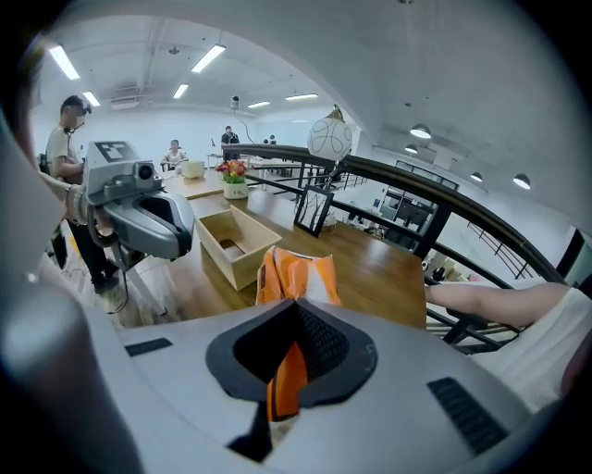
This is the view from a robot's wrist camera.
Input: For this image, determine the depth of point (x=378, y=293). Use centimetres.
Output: About 29 centimetres.
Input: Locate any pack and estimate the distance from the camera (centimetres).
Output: (x=299, y=275), 13 centimetres
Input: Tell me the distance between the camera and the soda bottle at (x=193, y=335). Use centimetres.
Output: Not visible.
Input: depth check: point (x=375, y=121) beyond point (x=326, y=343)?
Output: Yep.
